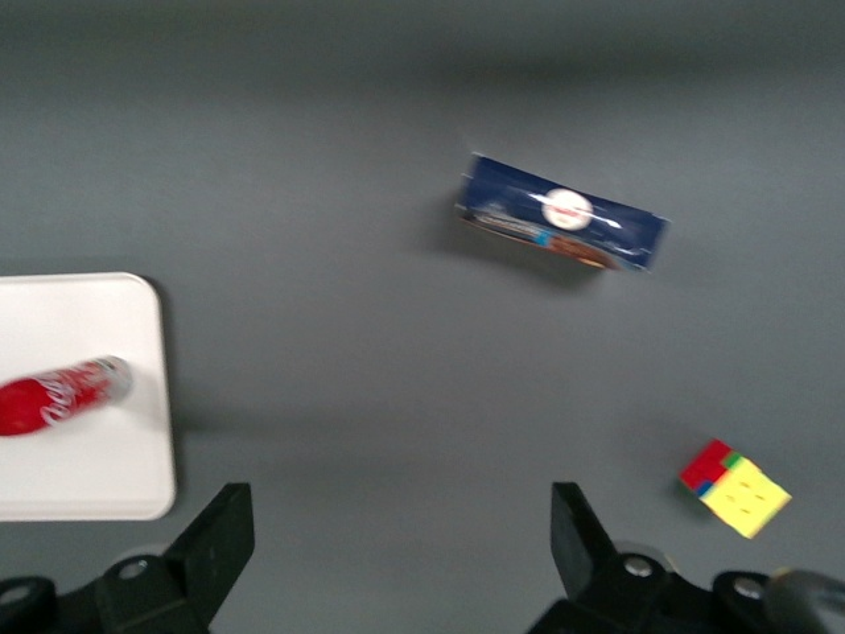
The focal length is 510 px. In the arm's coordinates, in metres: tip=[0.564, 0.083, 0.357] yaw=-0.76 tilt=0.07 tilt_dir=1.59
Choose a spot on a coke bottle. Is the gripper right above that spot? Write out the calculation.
Coke bottle: at (40, 402)
Going straight down, the gripper lands at: (439, 341)
Error right in the image: about -0.333 m
Error up in the image: about -0.034 m
Image right, in the arm's axes = (cos(yaw), sin(yaw)) = (cos(-0.76), sin(-0.76)) = (0.725, -0.689)
Image up, in the arm's axes = (-sin(yaw), cos(yaw)) = (0.689, 0.725)
Move = error right * image right + error up * image up = -0.333 * (0.725, -0.689) + (-0.034) * (0.689, 0.725) = (-0.265, 0.205) m
Target = tip + move = (0.564, 0.083) + (-0.265, 0.205) = (0.299, 0.288) m
Length of the move = sqrt((-0.265)^2 + 0.205^2) = 0.335 m
Lined up (within 0.02 m)? 0.335 >= 0.02, so no
